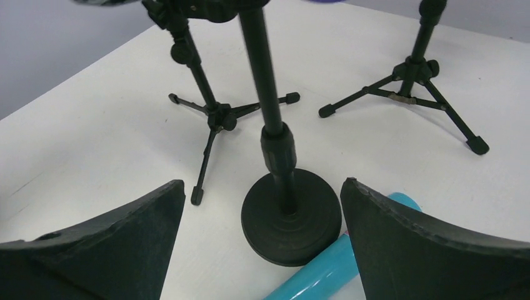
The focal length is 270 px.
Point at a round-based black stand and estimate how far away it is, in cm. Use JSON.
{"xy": [287, 237], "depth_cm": 27.7}
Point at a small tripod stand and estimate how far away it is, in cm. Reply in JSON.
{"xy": [223, 115], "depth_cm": 36.7}
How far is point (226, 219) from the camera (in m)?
0.313
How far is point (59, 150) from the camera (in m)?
0.426
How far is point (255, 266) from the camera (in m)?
0.278
